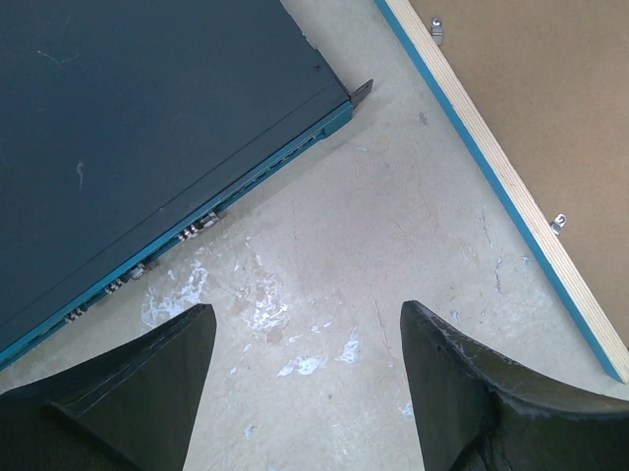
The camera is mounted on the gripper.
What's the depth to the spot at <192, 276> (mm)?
The depth of the spot at <192, 276> is 344 millimeters.
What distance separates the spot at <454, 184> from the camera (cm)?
In camera coordinates, the spot at <454, 184> has a depth of 32.9 centimeters.
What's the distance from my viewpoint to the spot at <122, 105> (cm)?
The z-distance from the camera to the spot at <122, 105> is 30.1 centimeters.
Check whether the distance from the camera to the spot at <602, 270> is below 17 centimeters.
No
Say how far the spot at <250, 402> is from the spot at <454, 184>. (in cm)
The segment joining the spot at <250, 402> and the spot at <454, 184> has a length of 24.0 centimeters.
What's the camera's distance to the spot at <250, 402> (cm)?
From where the picture was taken, the spot at <250, 402> is about 34.4 centimeters away.
